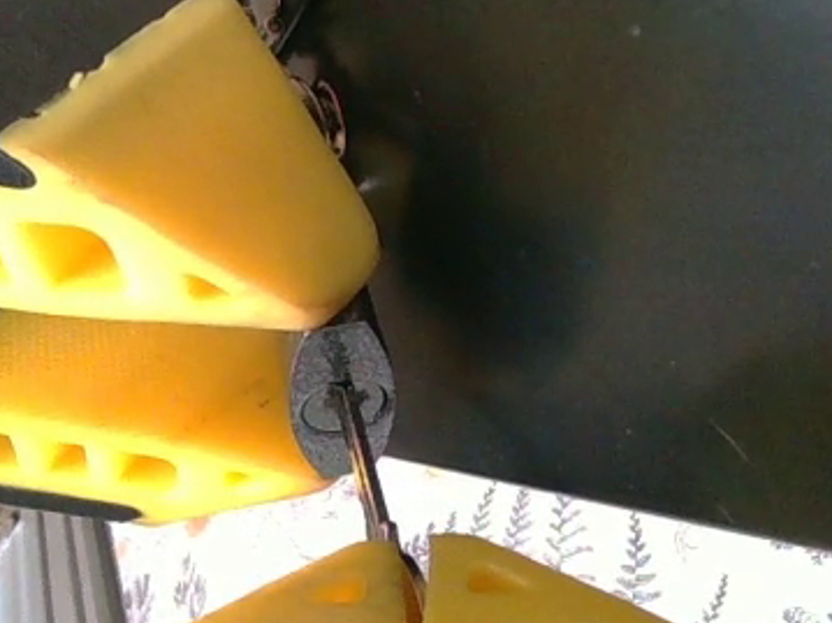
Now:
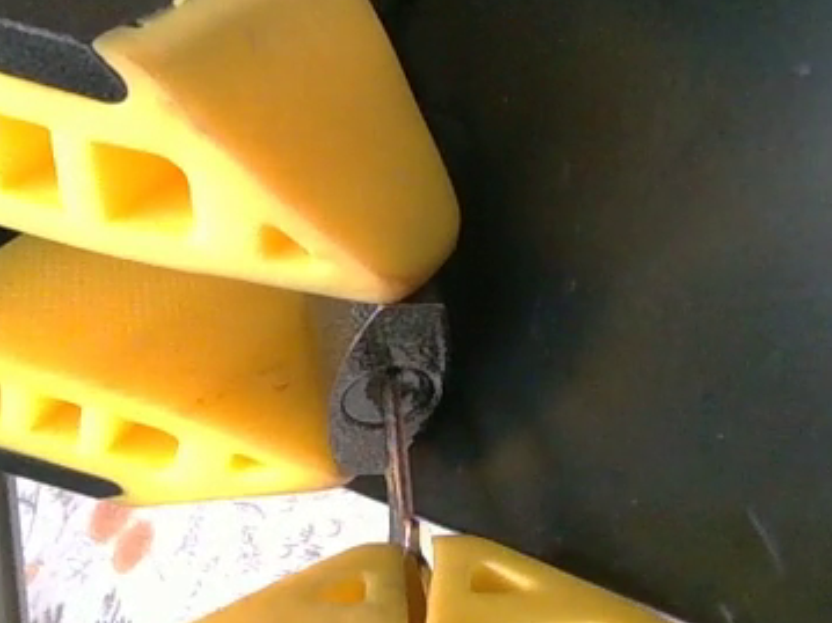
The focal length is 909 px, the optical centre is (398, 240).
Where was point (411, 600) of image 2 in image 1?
on the gripper
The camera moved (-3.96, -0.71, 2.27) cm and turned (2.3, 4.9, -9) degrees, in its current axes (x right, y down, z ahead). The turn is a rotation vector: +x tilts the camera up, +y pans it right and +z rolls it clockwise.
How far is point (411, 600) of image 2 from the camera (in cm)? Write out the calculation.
Same point in image 1: it moves with the camera, so can't triangulate
Depth by eye ≈ 7.7 cm
